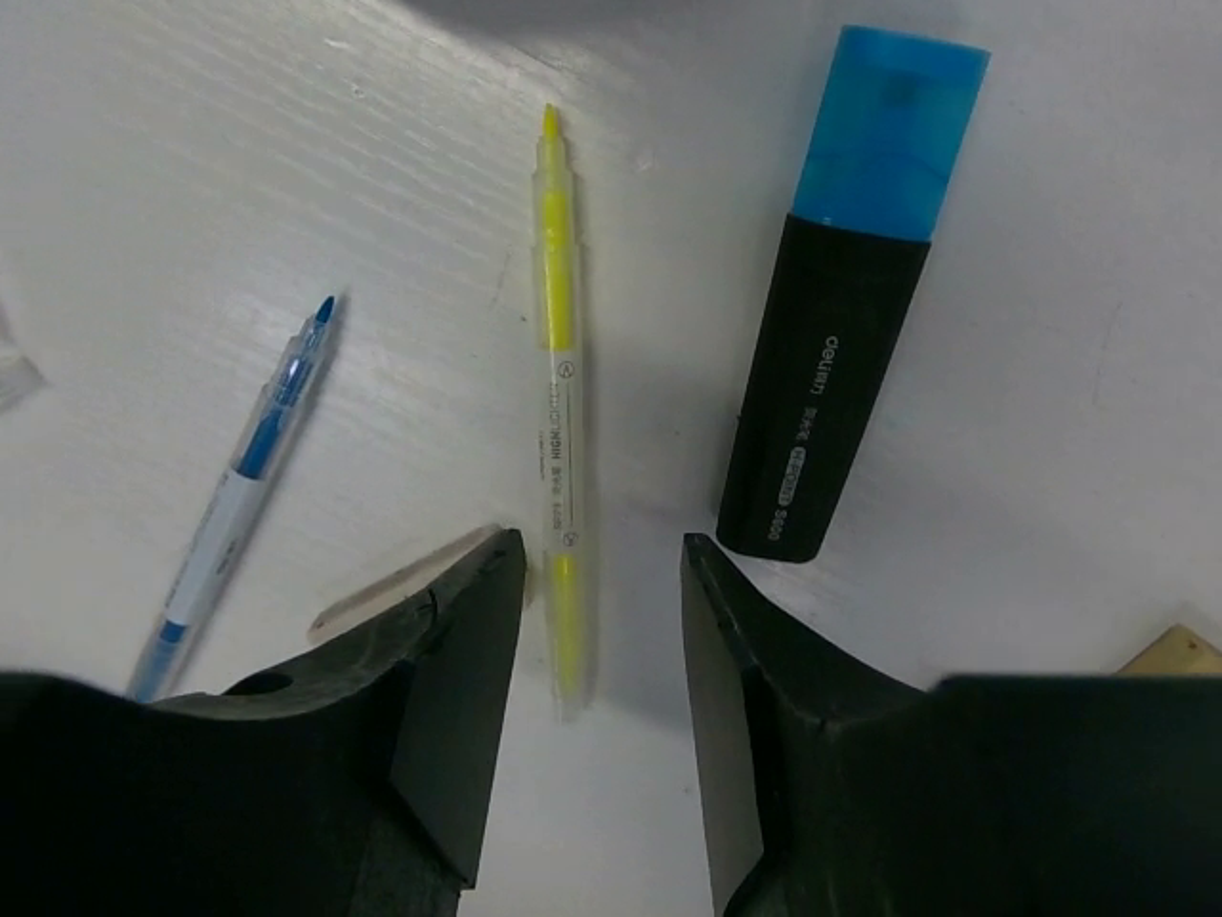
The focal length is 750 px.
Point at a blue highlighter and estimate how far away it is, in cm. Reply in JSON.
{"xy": [902, 90], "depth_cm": 12.5}
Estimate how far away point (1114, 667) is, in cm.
19.0
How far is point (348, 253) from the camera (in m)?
0.153
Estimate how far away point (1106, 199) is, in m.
0.145
